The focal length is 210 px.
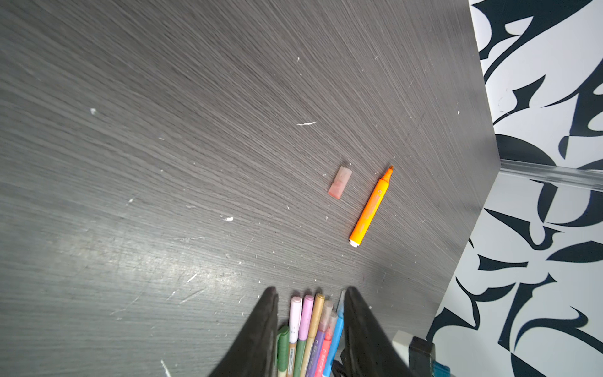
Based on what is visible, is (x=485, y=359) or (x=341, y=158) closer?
(x=341, y=158)

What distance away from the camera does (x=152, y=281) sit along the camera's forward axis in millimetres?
171

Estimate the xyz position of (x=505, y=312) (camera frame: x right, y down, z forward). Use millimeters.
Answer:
(535, 339, 574)

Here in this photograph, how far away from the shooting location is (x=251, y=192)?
20.3 centimetres

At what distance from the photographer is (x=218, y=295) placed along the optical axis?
0.681 ft

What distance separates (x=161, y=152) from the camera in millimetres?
156

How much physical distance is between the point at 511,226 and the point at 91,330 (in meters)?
0.912

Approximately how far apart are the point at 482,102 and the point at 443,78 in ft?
0.652

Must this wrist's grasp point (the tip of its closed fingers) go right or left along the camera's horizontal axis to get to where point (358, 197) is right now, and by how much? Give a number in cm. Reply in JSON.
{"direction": "right", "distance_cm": 7.0}

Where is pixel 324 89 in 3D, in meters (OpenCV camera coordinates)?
(0.016, -0.090, 0.225)

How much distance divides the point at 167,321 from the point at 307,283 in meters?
0.154

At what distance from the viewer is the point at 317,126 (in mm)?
231

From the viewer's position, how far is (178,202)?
0.557ft

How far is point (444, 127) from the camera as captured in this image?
39.9 centimetres

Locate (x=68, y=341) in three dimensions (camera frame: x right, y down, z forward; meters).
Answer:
(-0.171, 0.107, 0.149)

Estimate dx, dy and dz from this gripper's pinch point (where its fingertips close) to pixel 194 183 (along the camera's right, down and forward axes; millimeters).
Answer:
(-94, -49, 79)

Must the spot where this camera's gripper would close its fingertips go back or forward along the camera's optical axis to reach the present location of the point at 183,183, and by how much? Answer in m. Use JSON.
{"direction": "forward", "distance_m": 0.074}

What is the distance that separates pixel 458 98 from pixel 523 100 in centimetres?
23.4

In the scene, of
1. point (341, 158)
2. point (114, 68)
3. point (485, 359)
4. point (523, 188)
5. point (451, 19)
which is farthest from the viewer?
point (523, 188)

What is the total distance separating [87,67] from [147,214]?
9.4cm

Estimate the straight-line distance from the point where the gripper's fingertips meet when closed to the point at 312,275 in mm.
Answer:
197

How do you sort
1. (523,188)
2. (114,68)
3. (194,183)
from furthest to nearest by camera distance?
(523,188) > (194,183) > (114,68)

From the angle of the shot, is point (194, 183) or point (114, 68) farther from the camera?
point (194, 183)

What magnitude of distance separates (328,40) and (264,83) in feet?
0.274

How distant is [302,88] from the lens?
210 mm

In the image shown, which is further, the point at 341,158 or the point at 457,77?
the point at 457,77

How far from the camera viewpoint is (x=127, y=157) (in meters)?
0.146
